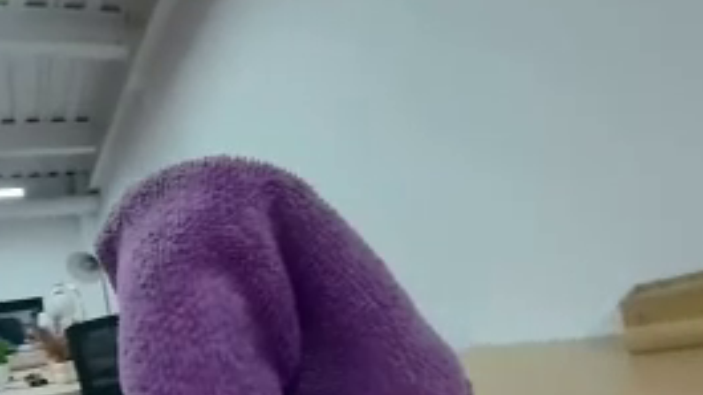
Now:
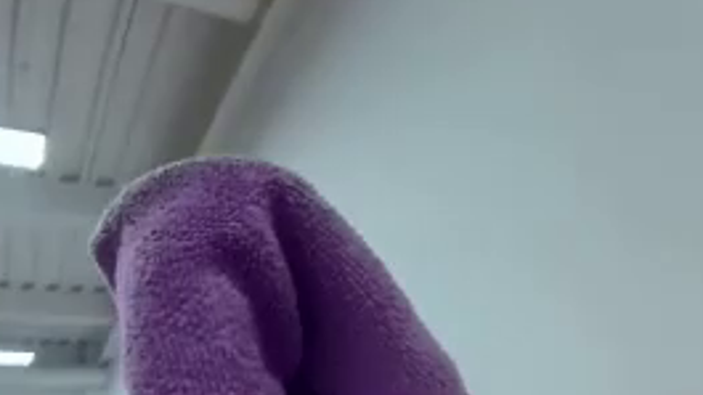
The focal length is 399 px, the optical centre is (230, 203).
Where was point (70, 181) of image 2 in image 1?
[36, 5]
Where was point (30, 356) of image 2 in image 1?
[21, 190]
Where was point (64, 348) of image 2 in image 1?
[54, 179]
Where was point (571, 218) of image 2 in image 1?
[572, 50]
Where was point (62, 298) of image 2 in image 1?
[45, 129]
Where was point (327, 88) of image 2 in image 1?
out of view
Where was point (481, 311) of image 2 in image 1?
[464, 136]
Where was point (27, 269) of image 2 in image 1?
[5, 102]
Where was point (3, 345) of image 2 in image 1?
out of view
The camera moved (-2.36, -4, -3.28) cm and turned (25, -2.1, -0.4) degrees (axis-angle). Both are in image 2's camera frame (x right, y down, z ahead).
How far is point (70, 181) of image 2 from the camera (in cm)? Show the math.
In image 1: (36, 5)
Lens distortion: too large to triangulate
Depth ~ 254.2 cm
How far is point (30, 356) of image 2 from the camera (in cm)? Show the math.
In image 1: (21, 190)
Lens distortion: too large to triangulate
Depth ~ 391.7 cm
